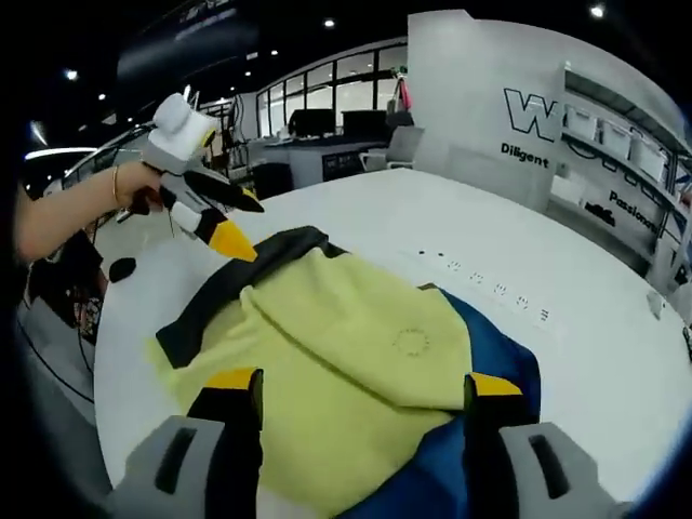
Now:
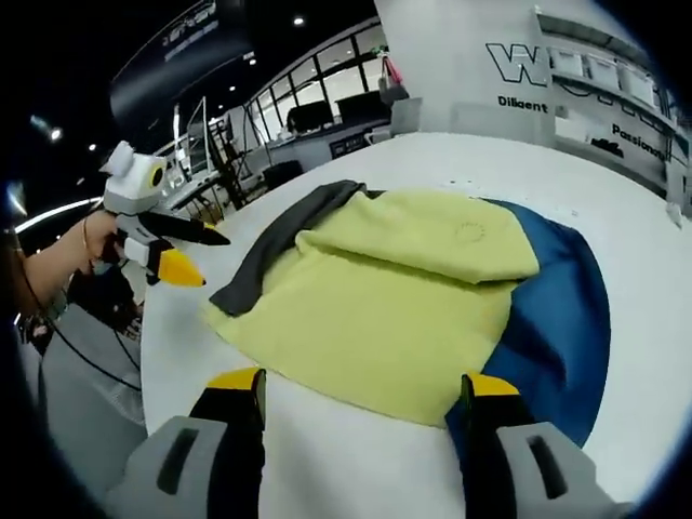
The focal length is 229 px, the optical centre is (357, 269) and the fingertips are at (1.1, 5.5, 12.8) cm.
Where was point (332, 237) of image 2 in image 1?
[271, 308]
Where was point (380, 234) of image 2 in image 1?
[320, 316]
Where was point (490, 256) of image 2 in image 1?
[421, 380]
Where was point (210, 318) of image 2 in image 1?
[155, 356]
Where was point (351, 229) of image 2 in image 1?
[294, 301]
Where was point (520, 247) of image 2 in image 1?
[459, 375]
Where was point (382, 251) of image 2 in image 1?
[314, 342]
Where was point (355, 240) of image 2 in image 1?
[292, 319]
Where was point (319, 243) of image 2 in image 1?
[261, 308]
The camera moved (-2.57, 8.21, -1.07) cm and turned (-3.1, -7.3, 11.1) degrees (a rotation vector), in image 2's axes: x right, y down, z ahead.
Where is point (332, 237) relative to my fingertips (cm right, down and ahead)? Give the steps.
In image 1: (271, 308)
Lens distortion: small
With the camera's turn undone = (271, 308) rotated by (3.1, 7.3, -11.1) degrees = (311, 307)
Parallax in y = 307 − 237 = 70 px
Pixels from centre = 307 − 269 = 38 px
Depth = (focal length × move down − pixels from centre × move ahead) ÷ parallax = (229 × 8.21 − 38 × (-1.07)) ÷ 70 = (1880.09 − (-40.66)) ÷ 70 = 1920.75 ÷ 70 = 27.4 cm
Right of the camera ≈ -3.0 cm
Down from the camera ≈ -4.0 cm
Offset = (right, down, depth) − fingertips = (-3.0, -4.0, 27.4) − (1.1, 5.5, 12.8) = (-4.1, -9.5, 14.6) cm
Between the fingers? no
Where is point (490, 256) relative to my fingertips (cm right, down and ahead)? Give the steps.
In image 1: (421, 380)
Lens distortion: too large to triangulate
Estimated depth ≈ 17.8 cm
Right of the camera ≈ 11.7 cm
Down from the camera ≈ -1.2 cm
Offset = (right, down, depth) − fingertips = (11.7, -1.2, 17.8) − (1.1, 5.5, 12.8) = (10.6, -6.7, 5.0) cm
Between the fingers? no
